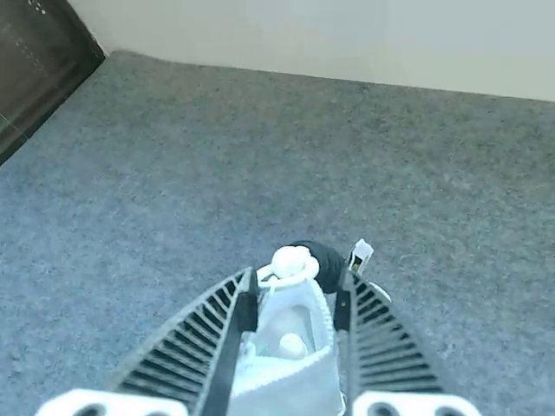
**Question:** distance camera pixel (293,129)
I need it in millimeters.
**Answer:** 436

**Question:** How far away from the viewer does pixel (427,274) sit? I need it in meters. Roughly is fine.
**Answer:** 0.32

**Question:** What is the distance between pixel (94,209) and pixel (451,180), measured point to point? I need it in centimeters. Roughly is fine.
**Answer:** 37

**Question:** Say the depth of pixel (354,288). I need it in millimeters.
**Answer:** 121

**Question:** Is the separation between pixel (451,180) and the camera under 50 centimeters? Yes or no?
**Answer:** yes

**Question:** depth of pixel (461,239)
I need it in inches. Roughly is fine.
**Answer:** 13

